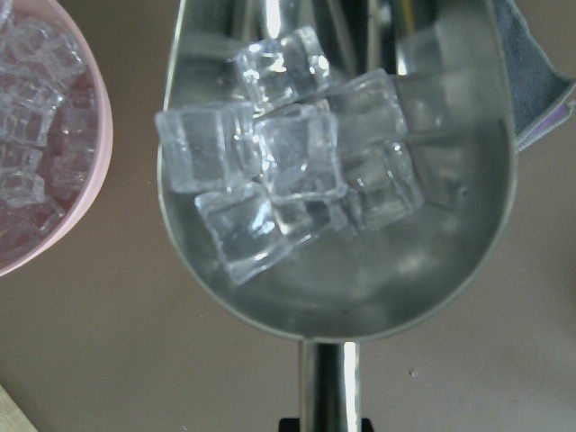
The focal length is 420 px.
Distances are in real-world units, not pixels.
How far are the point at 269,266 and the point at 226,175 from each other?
0.120ft

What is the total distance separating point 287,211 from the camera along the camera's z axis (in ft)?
0.49

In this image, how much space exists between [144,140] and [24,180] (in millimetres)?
91

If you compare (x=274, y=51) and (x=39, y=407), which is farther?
(x=39, y=407)

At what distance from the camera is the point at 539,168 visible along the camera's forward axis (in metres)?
0.37

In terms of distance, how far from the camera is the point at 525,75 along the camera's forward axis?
0.36 m

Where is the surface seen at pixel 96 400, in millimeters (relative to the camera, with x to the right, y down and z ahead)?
(-155, 149, 334)

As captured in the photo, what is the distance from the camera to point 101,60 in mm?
336

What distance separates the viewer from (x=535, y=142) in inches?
14.41

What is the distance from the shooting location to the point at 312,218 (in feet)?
0.50

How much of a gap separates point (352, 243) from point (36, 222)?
0.793 ft

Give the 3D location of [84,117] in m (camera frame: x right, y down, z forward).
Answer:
(-0.133, -0.063, 0.271)

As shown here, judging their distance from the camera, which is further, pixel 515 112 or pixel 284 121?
pixel 515 112

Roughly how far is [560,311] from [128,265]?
375 mm

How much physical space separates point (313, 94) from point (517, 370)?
335 mm

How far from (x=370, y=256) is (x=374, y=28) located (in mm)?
92

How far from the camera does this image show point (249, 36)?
16.8 centimetres

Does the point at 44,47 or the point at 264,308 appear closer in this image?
the point at 264,308

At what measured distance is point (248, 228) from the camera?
0.15 metres

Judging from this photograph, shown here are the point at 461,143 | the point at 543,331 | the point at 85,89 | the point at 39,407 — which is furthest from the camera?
the point at 543,331

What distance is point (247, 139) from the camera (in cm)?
15.3

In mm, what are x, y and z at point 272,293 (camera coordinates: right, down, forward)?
(-6, 27, 139)

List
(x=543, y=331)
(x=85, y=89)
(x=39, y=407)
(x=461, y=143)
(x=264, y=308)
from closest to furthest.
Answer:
(x=264, y=308) → (x=461, y=143) → (x=85, y=89) → (x=39, y=407) → (x=543, y=331)
